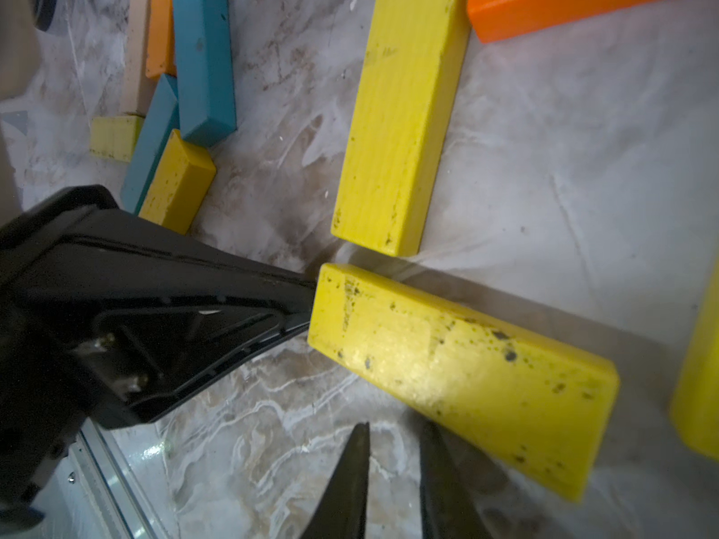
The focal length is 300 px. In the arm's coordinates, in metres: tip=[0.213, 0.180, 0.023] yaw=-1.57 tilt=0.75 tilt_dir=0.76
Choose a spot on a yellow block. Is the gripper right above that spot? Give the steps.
Yellow block: pixel (420, 30)
Where the gripper would land: (412, 427)
Error right in the picture ≈ 0.013 m
Error up in the picture ≈ 0.114 m
Picture right, in the arm's axes = (cos(yaw), sin(yaw)) = (cos(-1.57), sin(-1.57)) = (0.001, -1.000)
Picture up, in the arm's axes = (-sin(yaw), cos(yaw)) = (1.000, 0.001)
Move = error right × picture right + error up × picture up = 0.013 × (0.001, -1.000) + 0.114 × (1.000, 0.001) = (0.114, -0.013) m
New position = tip + move = (0.213, 0.180) + (0.114, -0.013) = (0.327, 0.167) m
Distance to move = √(0.114² + (-0.013)²) = 0.115 m
Lined up (within 0.02 m)? 0.115 ≥ 0.02, so no
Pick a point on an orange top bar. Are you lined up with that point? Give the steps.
Orange top bar: pixel (501, 19)
Where the gripper would land: (412, 427)
Error right in the picture ≈ 0.034 m
Error up in the picture ≈ 0.112 m
Picture right, in the arm's axes = (cos(yaw), sin(yaw)) = (cos(-1.57), sin(-1.57)) = (0.001, -1.000)
Picture up, in the arm's axes = (-sin(yaw), cos(yaw)) = (1.000, 0.001)
Move = error right × picture right + error up × picture up = 0.034 × (0.001, -1.000) + 0.112 × (1.000, 0.001) = (0.112, -0.034) m
New position = tip + move = (0.213, 0.180) + (0.112, -0.034) = (0.325, 0.146) m
Distance to move = √(0.112² + (-0.034)²) = 0.117 m
Lined up (within 0.02 m)? 0.117 ≥ 0.02, so no
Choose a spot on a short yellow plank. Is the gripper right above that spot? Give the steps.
Short yellow plank: pixel (187, 169)
Where the gripper would land: (412, 427)
Error right in the picture ≈ -0.126 m
Error up in the picture ≈ 0.102 m
Picture right, in the arm's axes = (cos(yaw), sin(yaw)) = (cos(-1.57), sin(-1.57)) = (0.001, -1.000)
Picture up, in the arm's axes = (-sin(yaw), cos(yaw)) = (1.000, 0.001)
Move = error right × picture right + error up × picture up = -0.126 × (0.001, -1.000) + 0.102 × (1.000, 0.001) = (0.102, 0.126) m
New position = tip + move = (0.213, 0.180) + (0.102, 0.126) = (0.315, 0.306) m
Distance to move = √(0.102² + 0.126²) = 0.162 m
Lined up (within 0.02 m)? 0.162 ≥ 0.02, so no
